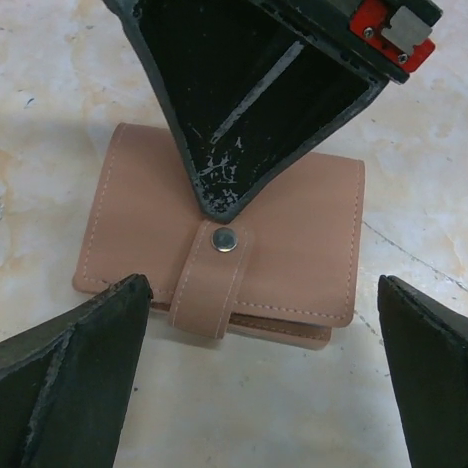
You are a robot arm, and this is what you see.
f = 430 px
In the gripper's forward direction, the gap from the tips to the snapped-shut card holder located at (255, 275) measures 0.9 cm.
